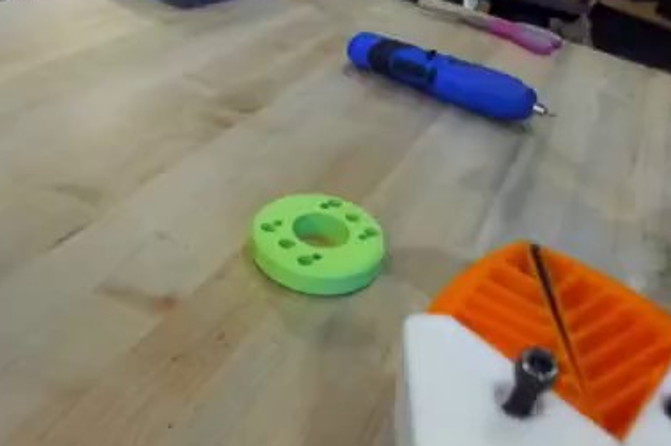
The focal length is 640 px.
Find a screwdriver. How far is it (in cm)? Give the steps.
Pixel: (445, 73)
Edges: (438, 100), (452, 56)
Apparent span = sqrt((452 - 438)^2 + (100 - 56)^2) = 46 px
True span ≈ 4.5 cm
Distance = focal length * true span / apparent span = 640 * 4.5 / 46 = 62.6 cm
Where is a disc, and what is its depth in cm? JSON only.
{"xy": [316, 245], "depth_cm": 43.6}
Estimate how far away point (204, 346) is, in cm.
35.2
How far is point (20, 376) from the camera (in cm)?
31.5
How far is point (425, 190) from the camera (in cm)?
52.7
